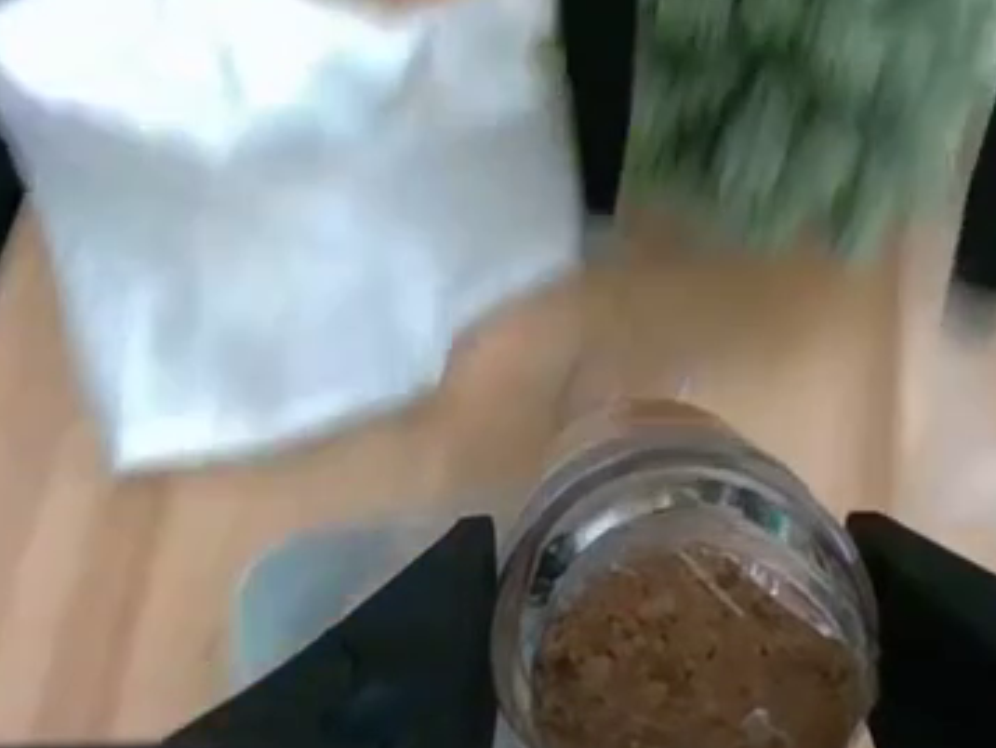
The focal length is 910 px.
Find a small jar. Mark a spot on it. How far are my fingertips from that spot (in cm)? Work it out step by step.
Where the fingertips would meet: pixel (668, 559), depth ≈ 10.9 cm
Small jar: pixel (662, 487), depth ≈ 8.9 cm
Ahead = object depth − fingertip depth = 8.9 − 10.9 = -2.0 cm
Right of the fingertips ≈ -0.3 cm
Down from the fingertips ≈ -1.1 cm
Total distance = √(ahead² + right² + down²) = √((-2.0)² + (-0.3)² + (-1.1)²) = 2.3 cm
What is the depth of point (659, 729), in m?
0.08
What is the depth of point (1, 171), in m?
0.36
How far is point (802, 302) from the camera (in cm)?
36.1
